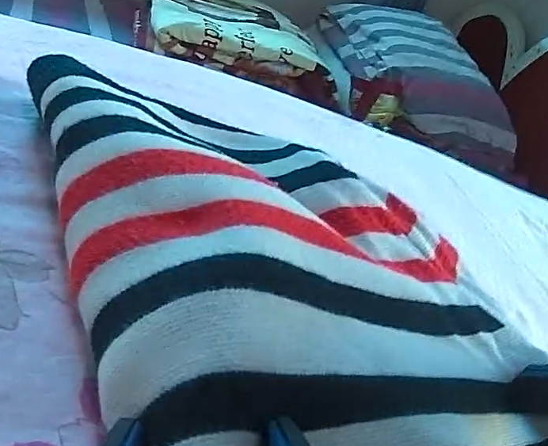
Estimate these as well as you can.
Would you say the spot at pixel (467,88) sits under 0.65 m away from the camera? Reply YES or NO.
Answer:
NO
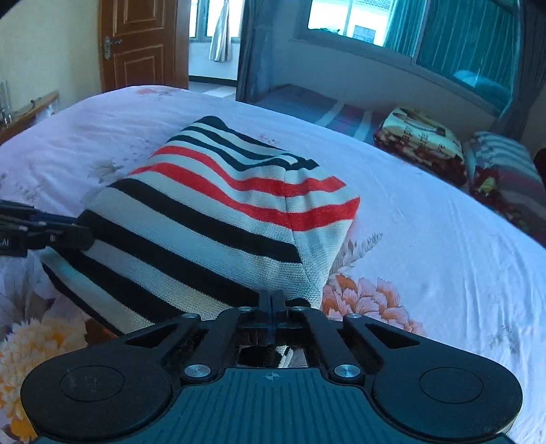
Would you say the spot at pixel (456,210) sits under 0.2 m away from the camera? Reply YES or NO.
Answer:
NO
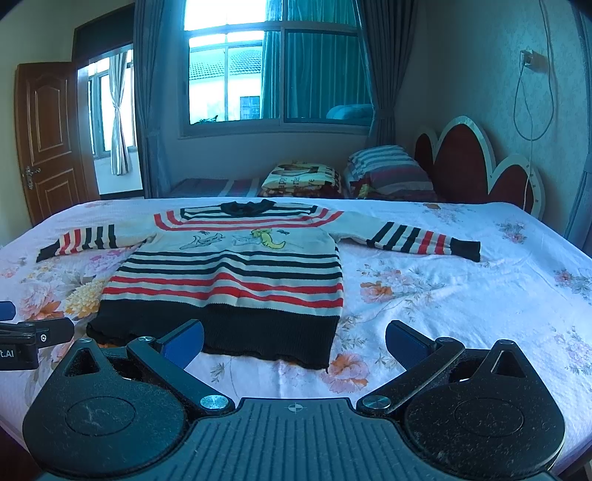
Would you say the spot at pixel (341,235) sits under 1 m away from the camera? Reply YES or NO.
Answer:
YES
